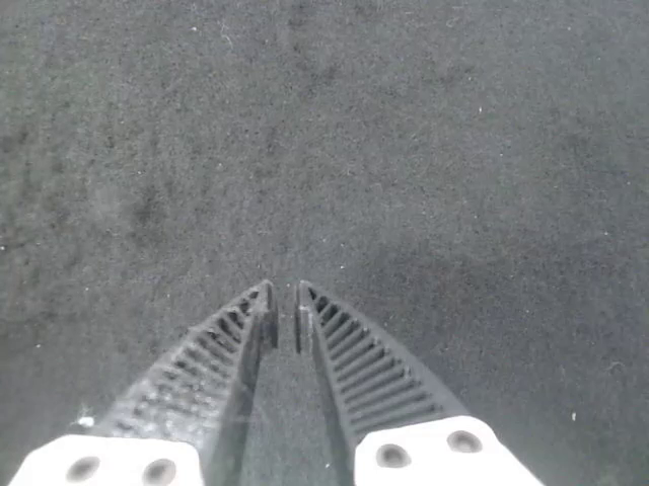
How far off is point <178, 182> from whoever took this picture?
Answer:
The depth of point <178, 182> is 181mm.
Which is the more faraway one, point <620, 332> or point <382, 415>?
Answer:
Between point <620, 332> and point <382, 415>, the more distant from the lens is point <620, 332>.
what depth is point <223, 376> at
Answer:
Along the camera's viewing axis, point <223, 376> is 97mm out.
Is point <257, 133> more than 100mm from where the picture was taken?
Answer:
yep
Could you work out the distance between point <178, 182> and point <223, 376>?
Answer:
From point <178, 182> to point <223, 376> it is 104mm.
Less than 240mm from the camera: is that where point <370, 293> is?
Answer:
yep
